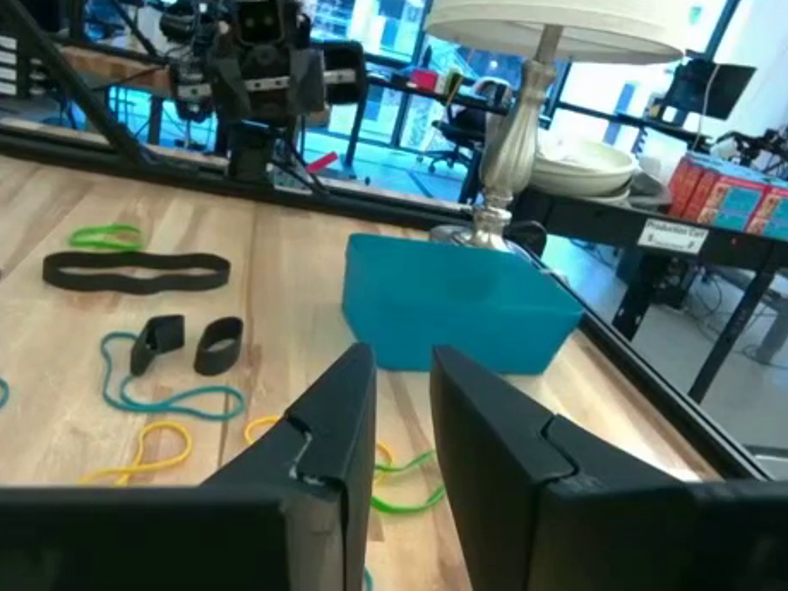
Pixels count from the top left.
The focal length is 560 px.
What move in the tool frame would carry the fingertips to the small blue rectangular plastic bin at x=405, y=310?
21 mm to the right, 110 mm down, 279 mm forward

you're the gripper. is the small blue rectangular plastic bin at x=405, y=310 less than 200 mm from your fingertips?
no

